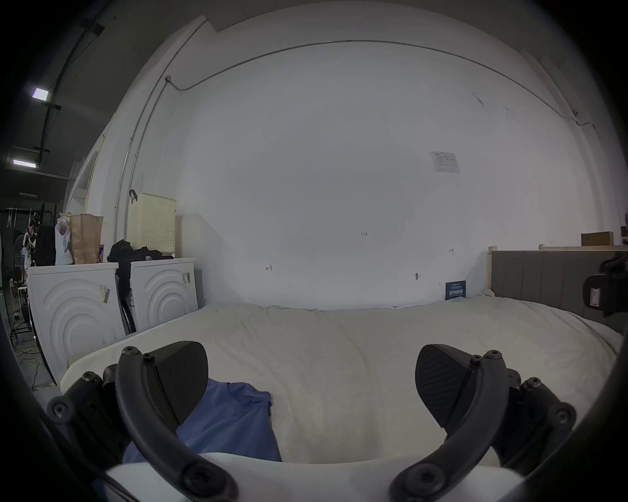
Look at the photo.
please estimate depth for point (220, 240)
(Unit: inches)
Looks like 52.0 inches.

please estimate depth for point (220, 343)
(Unit: inches)
Looks like 24.1 inches.

please estimate depth for point (314, 313)
(Unit: inches)
Looks like 40.3 inches.

please estimate depth for point (263, 213)
(Unit: inches)
Looks like 49.4 inches.

please estimate depth for point (357, 194)
(Unit: inches)
Looks like 45.1 inches.

please estimate depth for point (401, 371)
(Unit: inches)
Looks like 16.6 inches.

